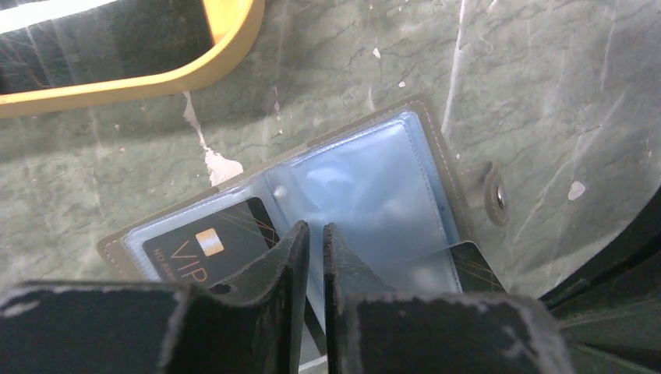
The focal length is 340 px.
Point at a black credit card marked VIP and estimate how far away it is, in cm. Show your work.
Location: (200, 252)
Edges: (158, 272), (272, 224)
Span in pixels = √((272 - 158)² + (272 - 224)²) = 124 px
Real span ≈ 5.4 cm
Distance = focal length × real span / span in pixels = 340 × 5.4 / 124 = 14.8 cm
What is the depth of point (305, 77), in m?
0.15
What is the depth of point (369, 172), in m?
0.15
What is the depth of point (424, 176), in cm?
14.6
